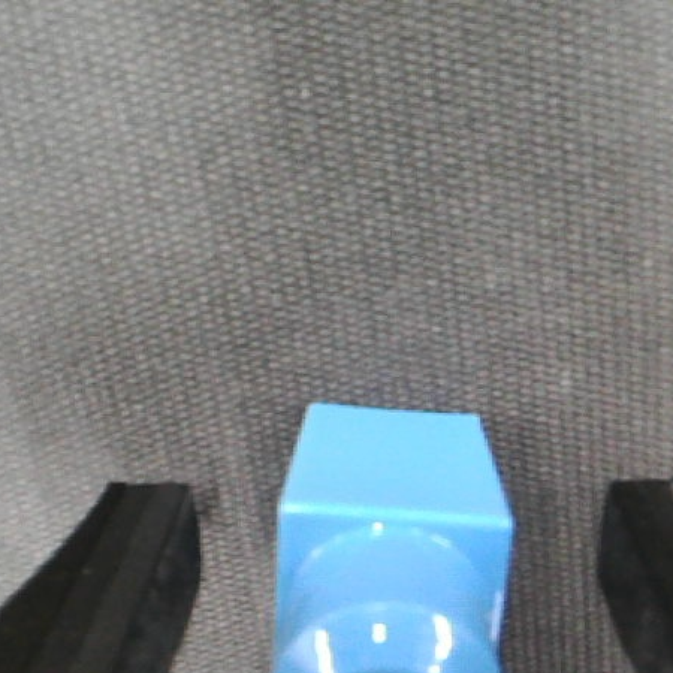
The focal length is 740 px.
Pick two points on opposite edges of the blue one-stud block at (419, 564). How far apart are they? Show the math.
Real size ≈ 3.1 cm
Edges: (275, 559), (508, 568)
Size in pixels = √((508 − 275)² + (568 − 559)²) = 233 px
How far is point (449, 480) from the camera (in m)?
0.105
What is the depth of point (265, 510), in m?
0.137
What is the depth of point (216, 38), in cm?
11.6
